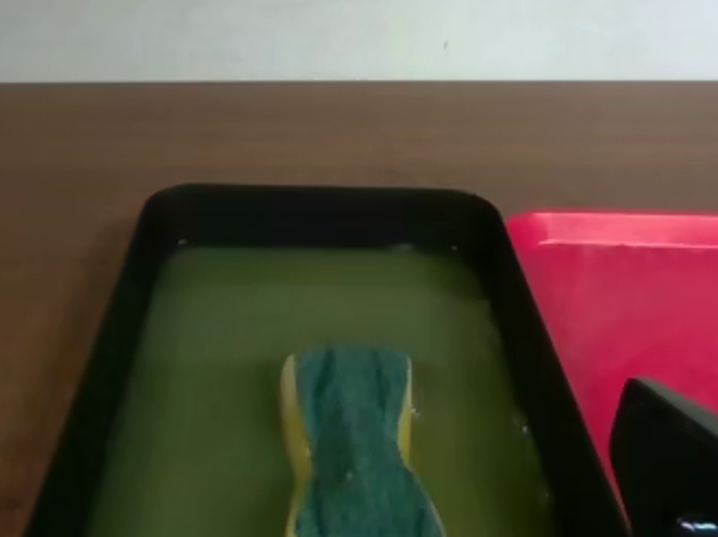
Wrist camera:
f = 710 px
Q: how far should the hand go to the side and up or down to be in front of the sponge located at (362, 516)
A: right: 3.1 centimeters, then down: 13.4 centimeters
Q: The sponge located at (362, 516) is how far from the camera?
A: around 23.4 centimeters
